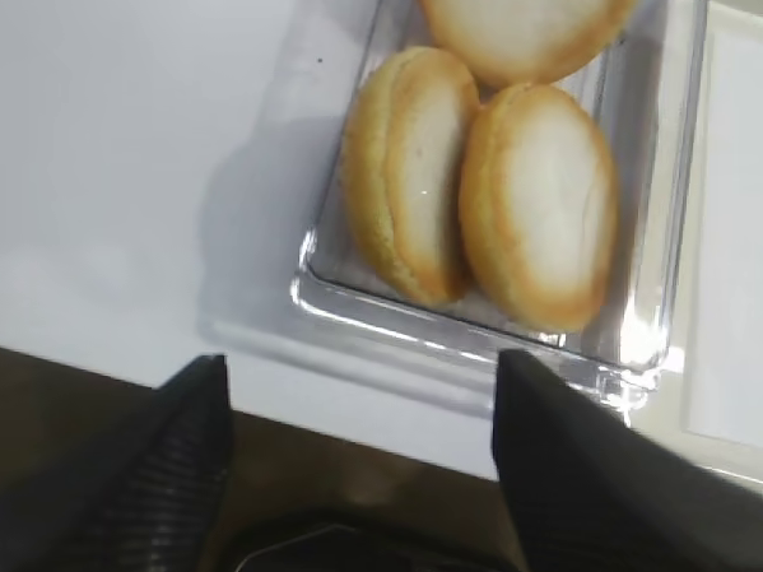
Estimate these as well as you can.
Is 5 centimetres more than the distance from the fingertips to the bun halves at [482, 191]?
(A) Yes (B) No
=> (B) No
